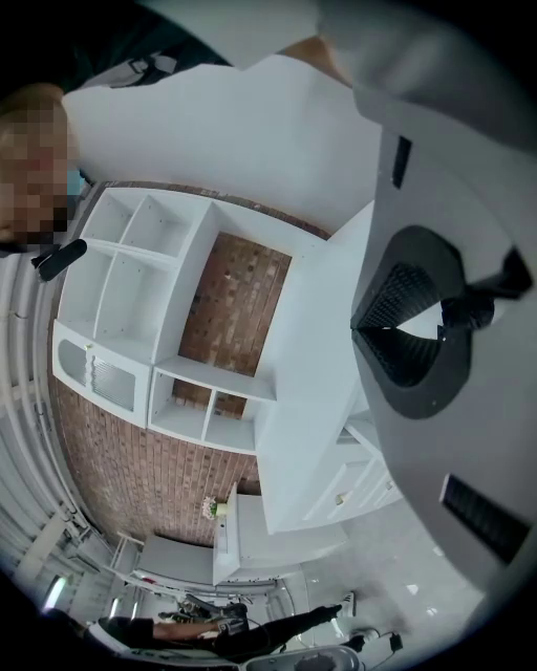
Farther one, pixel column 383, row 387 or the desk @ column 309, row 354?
The desk @ column 309, row 354.
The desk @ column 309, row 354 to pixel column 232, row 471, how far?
My estimate is 109.1 cm.
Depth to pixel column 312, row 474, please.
Roughly 27.6 cm from the viewpoint.
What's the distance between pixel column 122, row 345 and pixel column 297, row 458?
Approximately 82.0 cm.
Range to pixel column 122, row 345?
56.8 cm, roughly.
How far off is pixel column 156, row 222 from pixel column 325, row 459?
Approximately 112.6 cm.
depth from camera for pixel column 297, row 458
34.9 cm, roughly.
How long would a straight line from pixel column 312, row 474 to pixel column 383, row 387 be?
Close to 35.8 cm.
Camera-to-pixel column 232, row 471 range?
Approximately 91.8 cm.
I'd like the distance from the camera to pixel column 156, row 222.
I'd estimate 60.3 cm.
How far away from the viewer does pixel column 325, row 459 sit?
Estimated at 27.6 cm.
